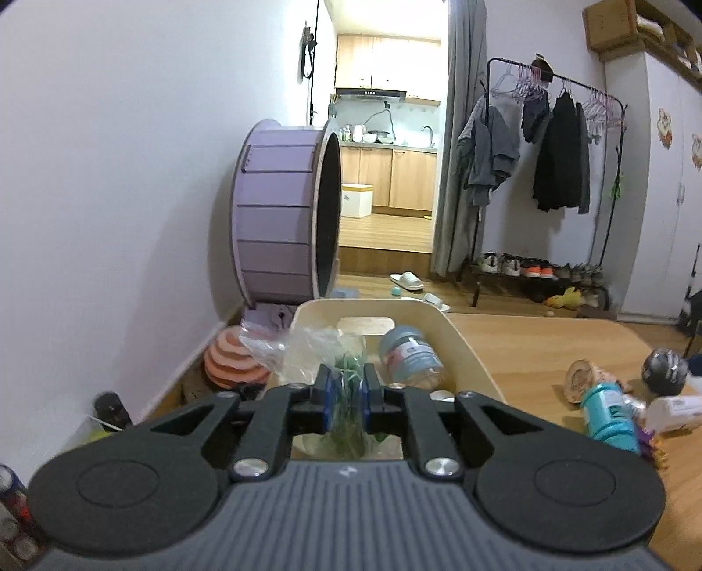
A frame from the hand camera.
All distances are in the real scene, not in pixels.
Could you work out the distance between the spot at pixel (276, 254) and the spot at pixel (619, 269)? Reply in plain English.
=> The vector from the spot at pixel (276, 254) to the spot at pixel (619, 269) has a length of 2.08 m.
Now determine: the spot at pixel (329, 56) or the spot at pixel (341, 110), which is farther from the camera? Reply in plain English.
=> Ranking the spot at pixel (329, 56) and the spot at pixel (341, 110) by depth, the farther comes out as the spot at pixel (341, 110).
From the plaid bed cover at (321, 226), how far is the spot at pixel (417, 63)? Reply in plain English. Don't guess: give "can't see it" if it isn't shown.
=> can't see it
